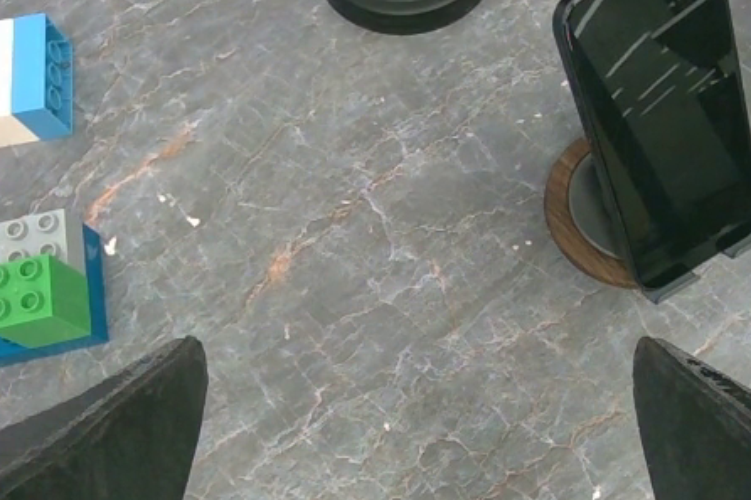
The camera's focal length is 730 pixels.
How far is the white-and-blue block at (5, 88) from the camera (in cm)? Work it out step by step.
Actual size ≈ 7.1 cm
Endpoints: (5, 21), (5, 145)
Size in pixels = 145 − 21 = 124 px
Distance = focal length × actual size ÷ size in pixels = 730 × 7.1 ÷ 124 = 41.8 cm
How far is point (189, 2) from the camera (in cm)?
45.2
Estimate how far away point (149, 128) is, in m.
0.42
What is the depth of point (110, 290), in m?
0.40
